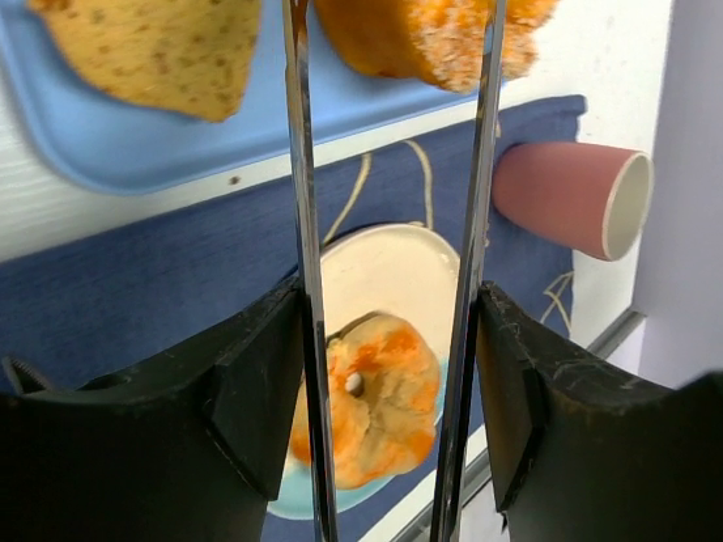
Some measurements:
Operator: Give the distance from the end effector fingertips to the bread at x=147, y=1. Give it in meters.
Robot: approx. 0.137 m
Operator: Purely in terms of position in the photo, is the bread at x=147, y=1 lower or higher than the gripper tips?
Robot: higher
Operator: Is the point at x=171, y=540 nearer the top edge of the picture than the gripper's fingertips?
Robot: no
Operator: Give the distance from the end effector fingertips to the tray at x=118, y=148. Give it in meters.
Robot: approx. 0.137 m
